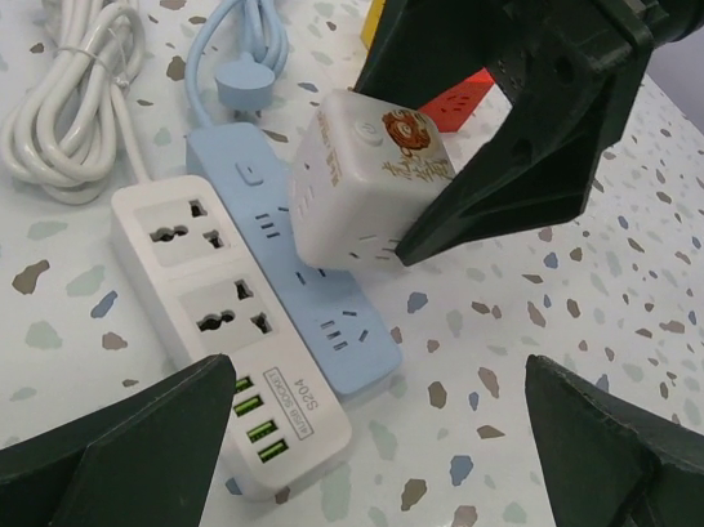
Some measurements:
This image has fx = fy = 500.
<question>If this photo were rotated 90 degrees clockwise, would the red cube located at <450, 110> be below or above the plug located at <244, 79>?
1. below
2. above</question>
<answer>1</answer>
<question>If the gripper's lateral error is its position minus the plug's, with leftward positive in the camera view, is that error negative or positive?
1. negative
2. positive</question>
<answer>1</answer>
